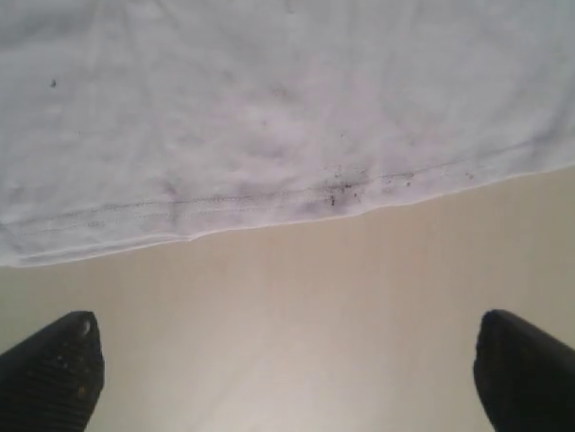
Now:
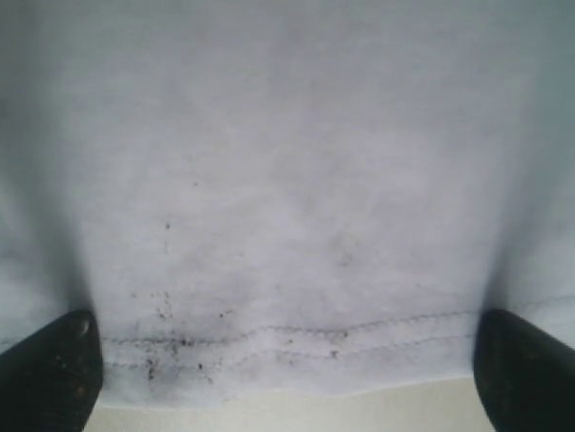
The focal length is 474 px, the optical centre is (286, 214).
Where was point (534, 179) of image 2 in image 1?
[484, 104]
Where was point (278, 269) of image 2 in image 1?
[388, 151]
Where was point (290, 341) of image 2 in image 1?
[389, 181]
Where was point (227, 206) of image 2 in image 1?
[369, 126]
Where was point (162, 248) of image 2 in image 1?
[344, 146]
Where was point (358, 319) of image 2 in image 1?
[419, 170]
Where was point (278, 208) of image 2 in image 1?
[389, 125]
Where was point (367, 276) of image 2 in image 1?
[422, 151]
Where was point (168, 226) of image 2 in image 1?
[347, 137]
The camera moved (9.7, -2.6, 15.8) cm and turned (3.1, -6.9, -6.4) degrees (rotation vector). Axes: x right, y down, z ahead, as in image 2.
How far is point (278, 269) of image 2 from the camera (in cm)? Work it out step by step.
In image 1: (388, 151)
Lens distortion: small
Without the rotation = (388, 151) rotated by (-3.1, 6.9, 6.4) degrees = (454, 191)
Disparity in x = 454 − 278 = 176 px
Pixels from centre = 454 − 286 = 168 px
Depth = (focal length × move right − pixels from centre × move ahead) ÷ disparity = (474 × 9.7 − 168 × 15.8) ÷ 176 = (4597.8 − 2654.4) ÷ 176 = 1943.4 ÷ 176 = 11.0 cm
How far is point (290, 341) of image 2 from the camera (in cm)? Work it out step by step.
In image 1: (389, 181)
Lens distortion: small
Without the rotation = (389, 181) rotated by (-3.1, 6.9, 6.4) degrees = (452, 221)
Disparity in x = 452 − 290 = 162 px
Pixels from centre = 452 − 286 = 166 px
Depth = (focal length × move right − pixels from centre × move ahead) ÷ disparity = (474 × 9.7 − 166 × 15.8) ÷ 162 = (4597.8 − 2622.8) ÷ 162 = 1975 ÷ 162 = 12.2 cm
